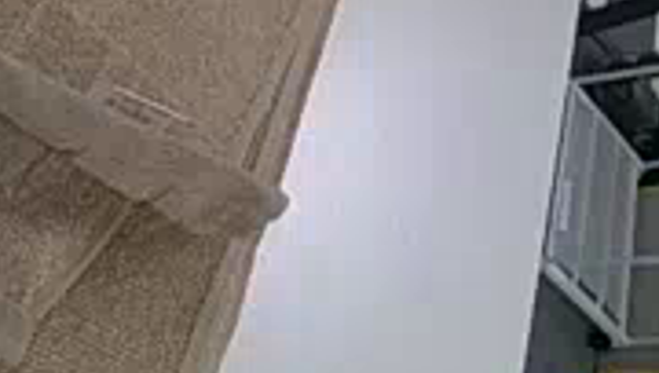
* **the point at (598, 89) camera depth:** 239cm.
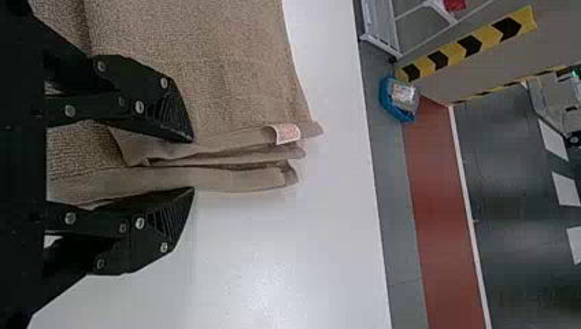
* **the towel at (199, 82) camera depth:** 23cm.
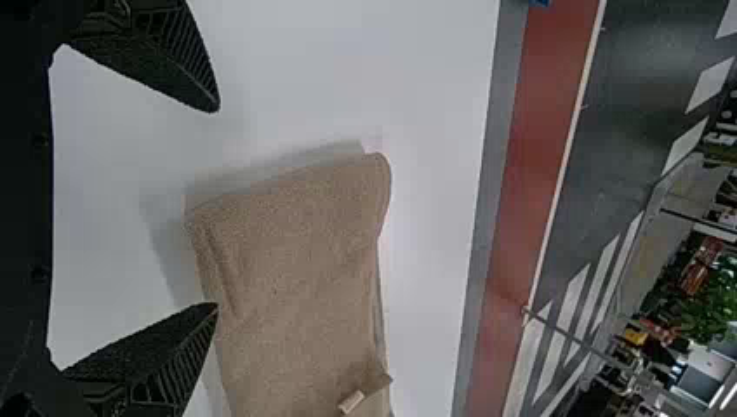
* **the towel at (296, 268) camera depth:** 32cm.
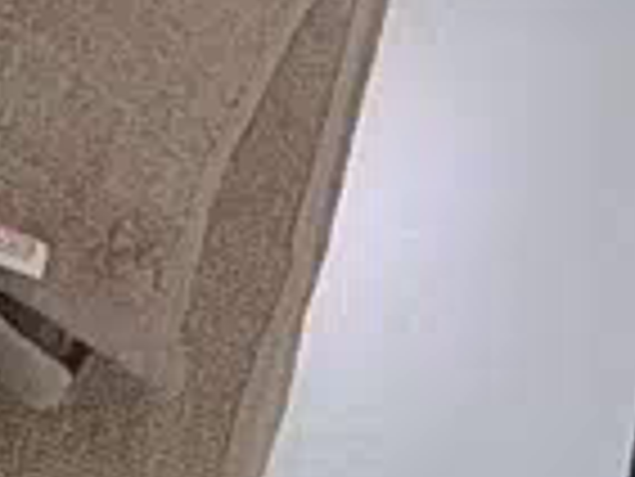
* **the point at (484, 420) camera depth:** 35cm.
